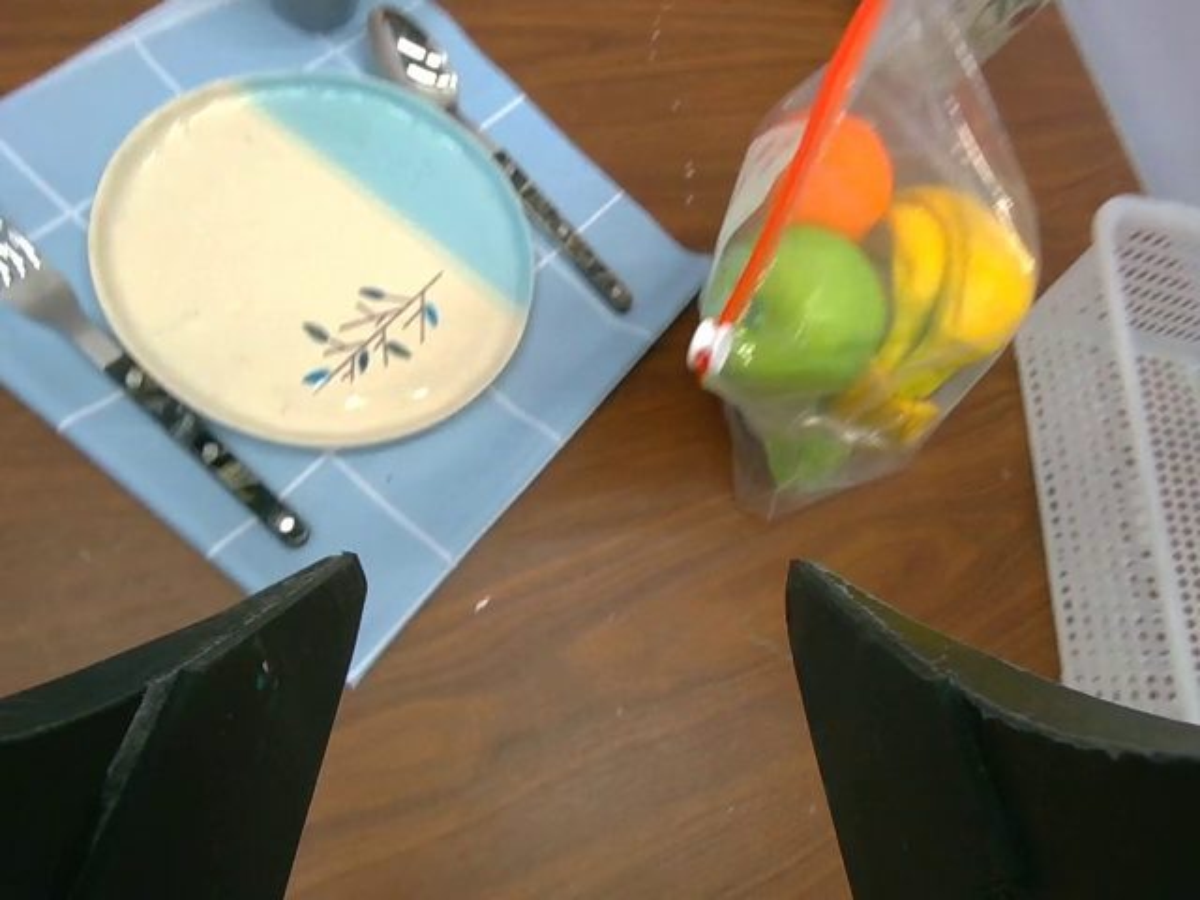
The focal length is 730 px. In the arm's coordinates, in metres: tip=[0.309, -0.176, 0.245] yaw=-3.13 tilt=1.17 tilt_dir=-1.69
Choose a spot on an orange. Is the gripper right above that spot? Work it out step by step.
Orange: pixel (844, 197)
Where the gripper would land: (448, 642)
Error right in the picture ≈ 0.152 m
Error up in the picture ≈ 0.193 m
Picture right, in the arm's axes = (cos(yaw), sin(yaw)) = (cos(-3.13), sin(-3.13)) = (-1.000, -0.012)
Picture up, in the arm's axes = (-sin(yaw), cos(yaw)) = (0.012, -1.000)
Move = error right × picture right + error up × picture up = 0.152 × (-1.000, -0.012) + 0.193 × (0.012, -1.000) = (-0.150, -0.195) m
New position = tip + move = (0.309, -0.176) + (-0.150, -0.195) = (0.159, -0.371) m
Length of the move = √((-0.150)² + (-0.195)²) = 0.246 m
Lined up (within 0.02 m)? 0.246 ≥ 0.02, so no
